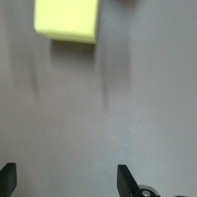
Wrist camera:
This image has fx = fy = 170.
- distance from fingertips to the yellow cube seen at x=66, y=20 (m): 0.146
